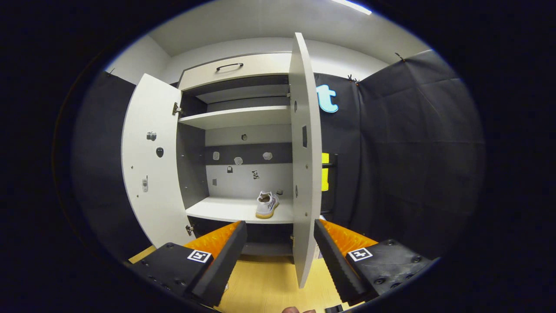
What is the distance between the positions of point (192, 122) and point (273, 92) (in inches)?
16.48

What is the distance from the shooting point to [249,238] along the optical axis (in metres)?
0.573

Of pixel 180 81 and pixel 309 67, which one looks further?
pixel 180 81

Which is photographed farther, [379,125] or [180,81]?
[379,125]

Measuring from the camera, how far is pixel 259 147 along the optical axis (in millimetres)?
743

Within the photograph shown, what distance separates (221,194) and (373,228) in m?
1.107

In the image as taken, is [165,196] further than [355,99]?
No

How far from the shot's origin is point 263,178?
0.747 m

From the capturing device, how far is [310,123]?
7.47 inches

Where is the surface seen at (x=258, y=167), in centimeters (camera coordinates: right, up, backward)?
(-11.0, -4.4, -74.6)

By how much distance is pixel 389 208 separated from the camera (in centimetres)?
63.8

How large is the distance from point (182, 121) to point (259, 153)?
435 mm

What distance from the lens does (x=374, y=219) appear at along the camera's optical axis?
0.762 m

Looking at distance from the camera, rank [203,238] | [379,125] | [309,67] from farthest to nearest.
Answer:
[379,125] > [309,67] > [203,238]

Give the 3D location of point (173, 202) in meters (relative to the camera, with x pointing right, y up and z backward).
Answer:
(-0.402, -0.184, -0.402)

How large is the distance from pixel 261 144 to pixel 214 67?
50.8 cm

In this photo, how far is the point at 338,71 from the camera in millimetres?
986

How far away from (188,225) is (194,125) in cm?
53.1

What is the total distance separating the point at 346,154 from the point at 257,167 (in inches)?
27.48

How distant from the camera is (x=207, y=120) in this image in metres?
0.514

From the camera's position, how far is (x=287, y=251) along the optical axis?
1.528 ft

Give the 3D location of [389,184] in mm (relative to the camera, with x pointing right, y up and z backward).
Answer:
(720, -176, -680)

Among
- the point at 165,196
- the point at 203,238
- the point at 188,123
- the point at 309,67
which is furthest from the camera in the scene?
the point at 188,123
